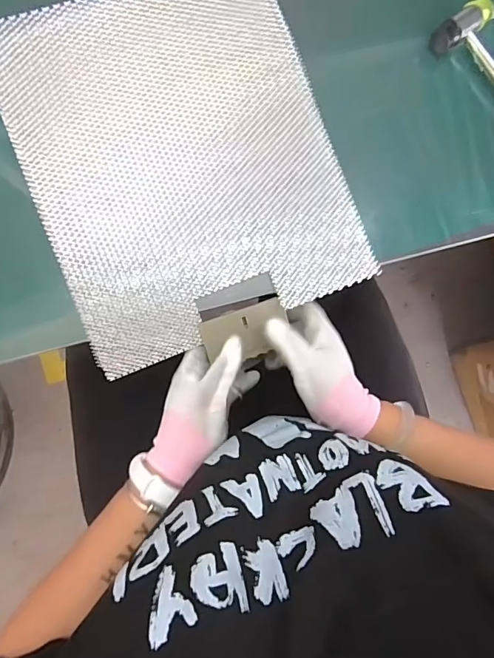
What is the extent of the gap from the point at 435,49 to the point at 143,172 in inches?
12.36

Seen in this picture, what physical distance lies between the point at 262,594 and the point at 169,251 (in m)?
0.29

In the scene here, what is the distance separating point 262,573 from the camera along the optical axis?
26.6 centimetres

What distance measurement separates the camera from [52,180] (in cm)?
39.5

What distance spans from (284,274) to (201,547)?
0.25 meters

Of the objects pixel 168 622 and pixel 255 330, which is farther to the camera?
pixel 255 330

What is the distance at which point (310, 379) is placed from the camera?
15.59 inches

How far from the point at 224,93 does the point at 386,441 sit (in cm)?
35.8

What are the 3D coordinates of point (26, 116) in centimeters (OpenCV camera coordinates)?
(-19.6, -18.9, 39.4)

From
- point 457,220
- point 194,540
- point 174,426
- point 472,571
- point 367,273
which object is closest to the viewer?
point 472,571

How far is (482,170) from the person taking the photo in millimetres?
766

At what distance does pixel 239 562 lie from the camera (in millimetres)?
265

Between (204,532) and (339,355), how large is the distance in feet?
0.70

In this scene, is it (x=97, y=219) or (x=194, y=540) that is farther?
(x=97, y=219)

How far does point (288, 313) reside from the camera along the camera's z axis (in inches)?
17.30

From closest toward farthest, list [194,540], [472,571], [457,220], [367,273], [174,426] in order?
1. [472,571]
2. [194,540]
3. [174,426]
4. [367,273]
5. [457,220]

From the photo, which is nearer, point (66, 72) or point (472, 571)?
point (472, 571)

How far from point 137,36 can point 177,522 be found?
42.2 cm

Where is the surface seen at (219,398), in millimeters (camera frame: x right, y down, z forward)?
(-24, 59, 380)

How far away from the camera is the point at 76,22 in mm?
402

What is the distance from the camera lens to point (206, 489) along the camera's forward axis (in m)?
0.32

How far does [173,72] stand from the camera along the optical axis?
16.62 inches

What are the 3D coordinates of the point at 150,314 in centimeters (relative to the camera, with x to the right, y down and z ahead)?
(-8.9, -1.3, 41.1)
